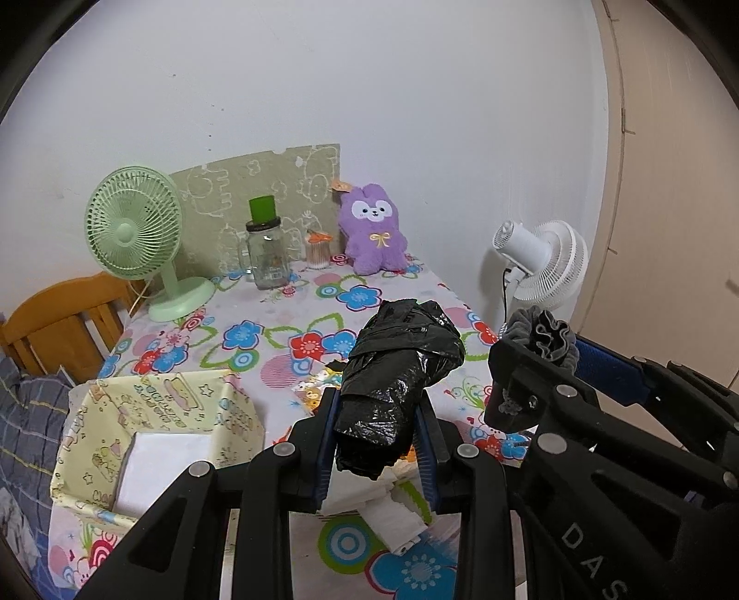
(1) The surface at <417, 287> to the surface at <340, 532>, how far?
A: 44.6 cm B: 19.4 cm C: 29.4 cm D: 12.8 cm
Solution: A: 44.6 cm
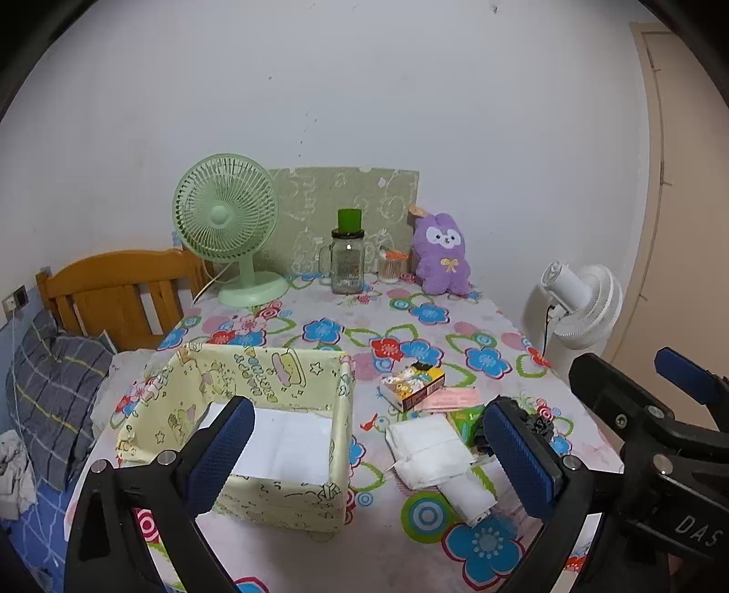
(2) The surface at <292, 389> to the surface at <509, 218>, how far?
A: 21.1 cm B: 76.0 cm C: 40.0 cm D: 144.1 cm
Solution: B: 76.0 cm
